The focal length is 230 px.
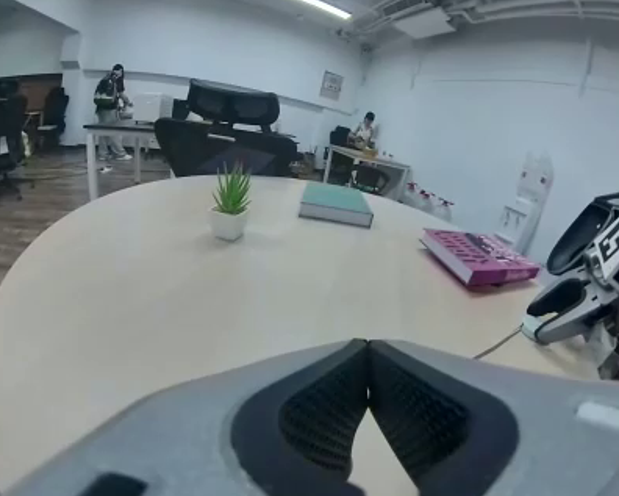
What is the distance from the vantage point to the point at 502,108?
183.2 cm

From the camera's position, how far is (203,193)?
0.59 meters

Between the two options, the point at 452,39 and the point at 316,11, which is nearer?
the point at 452,39

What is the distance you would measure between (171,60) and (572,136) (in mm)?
5957

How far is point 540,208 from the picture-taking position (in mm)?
1575

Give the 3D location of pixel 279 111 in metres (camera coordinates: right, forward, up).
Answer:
(-0.133, 0.823, 0.505)

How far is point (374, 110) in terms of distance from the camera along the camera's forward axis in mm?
4082

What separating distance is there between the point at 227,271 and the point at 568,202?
269.5 cm

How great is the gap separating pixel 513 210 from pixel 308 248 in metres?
2.36

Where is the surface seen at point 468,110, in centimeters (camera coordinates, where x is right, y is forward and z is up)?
(195.2, 225.6, 176.4)

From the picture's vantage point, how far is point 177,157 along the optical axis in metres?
0.82

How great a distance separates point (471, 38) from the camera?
78.59 inches

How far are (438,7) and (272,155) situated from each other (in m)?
3.16

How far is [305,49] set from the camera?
12.615ft

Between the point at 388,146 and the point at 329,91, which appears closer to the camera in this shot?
the point at 388,146

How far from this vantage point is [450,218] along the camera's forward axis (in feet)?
8.66

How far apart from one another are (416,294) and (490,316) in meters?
0.12

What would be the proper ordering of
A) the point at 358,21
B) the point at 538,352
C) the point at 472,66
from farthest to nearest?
1. the point at 358,21
2. the point at 472,66
3. the point at 538,352

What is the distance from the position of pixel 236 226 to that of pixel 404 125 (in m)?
3.92

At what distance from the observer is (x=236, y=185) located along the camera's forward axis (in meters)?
0.37

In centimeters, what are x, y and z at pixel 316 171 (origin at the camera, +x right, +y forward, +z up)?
(12.0, 515.4, 170.8)

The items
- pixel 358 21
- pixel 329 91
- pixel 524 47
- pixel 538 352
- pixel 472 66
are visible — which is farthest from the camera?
pixel 329 91

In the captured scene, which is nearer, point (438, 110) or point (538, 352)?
point (538, 352)
